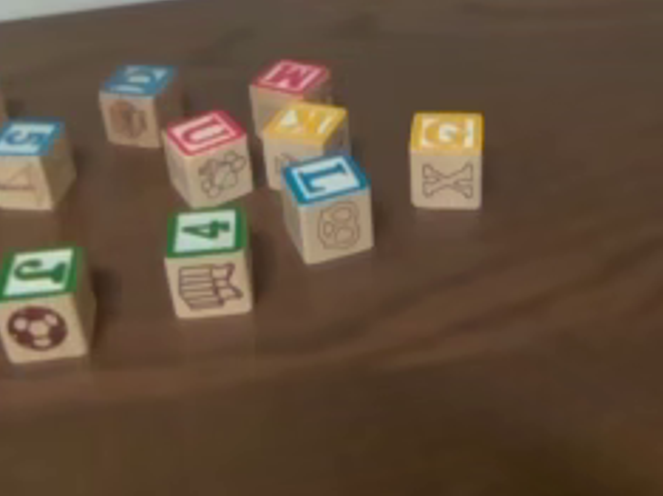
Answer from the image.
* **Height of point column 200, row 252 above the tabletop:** 0.03 m
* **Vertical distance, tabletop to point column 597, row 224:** 0.00 m
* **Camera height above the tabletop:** 0.25 m
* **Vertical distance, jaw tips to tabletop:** 0.17 m
